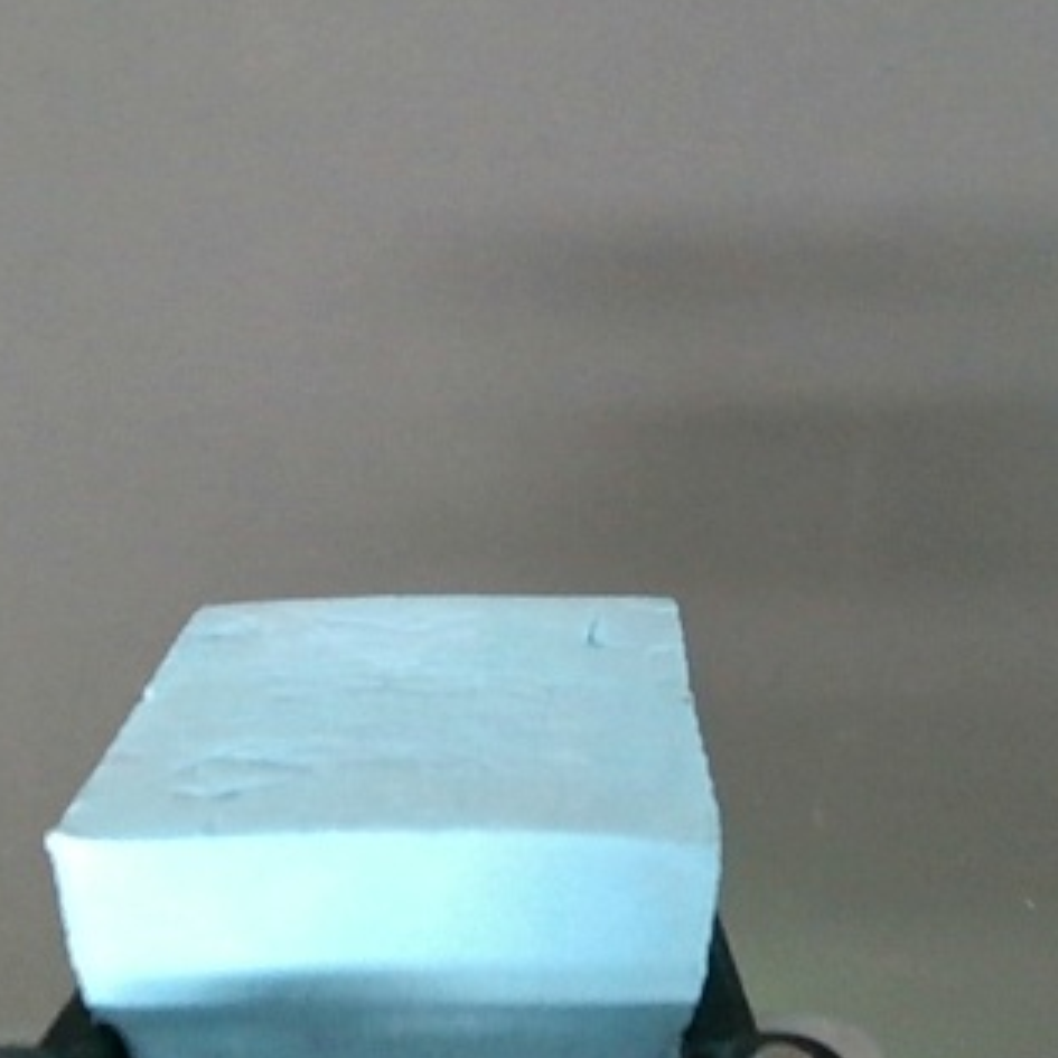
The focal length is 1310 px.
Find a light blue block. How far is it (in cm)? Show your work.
Position in the image: (384, 861)
Edges: (72, 952), (703, 952)
Apparent size = 703 - 72 = 631 px
Actual size ≈ 5.8 cm
Depth = focal length · actual size / apparent size = 1310 · 5.8 / 631 = 12.0 cm
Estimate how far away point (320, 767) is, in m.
0.124
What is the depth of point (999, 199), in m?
0.472
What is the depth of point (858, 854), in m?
0.599
